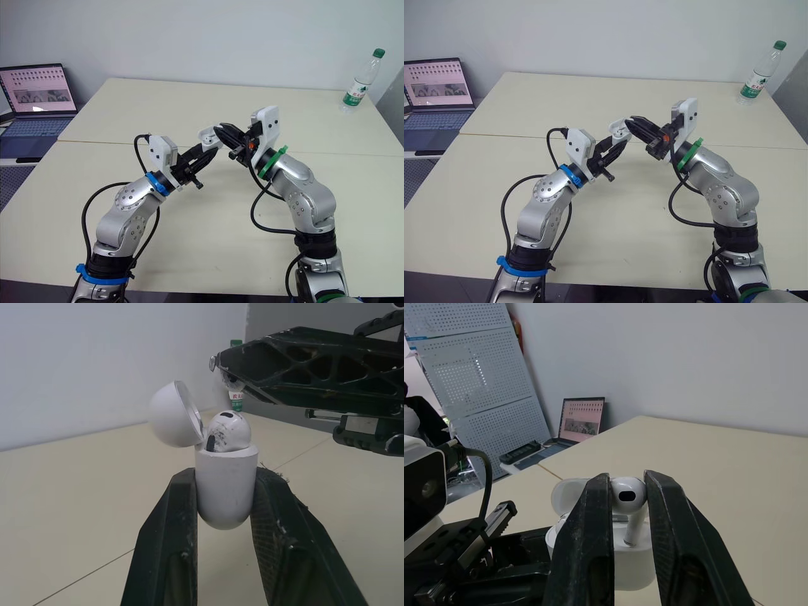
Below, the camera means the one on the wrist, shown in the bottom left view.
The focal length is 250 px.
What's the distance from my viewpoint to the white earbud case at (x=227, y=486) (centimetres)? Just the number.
7.6
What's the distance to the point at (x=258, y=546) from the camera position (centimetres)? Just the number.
7.5
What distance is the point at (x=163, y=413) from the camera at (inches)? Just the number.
2.9
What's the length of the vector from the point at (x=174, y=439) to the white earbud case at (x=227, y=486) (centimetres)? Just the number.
2.2
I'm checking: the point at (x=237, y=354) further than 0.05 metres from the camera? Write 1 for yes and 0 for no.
1
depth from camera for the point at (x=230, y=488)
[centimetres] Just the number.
7.7
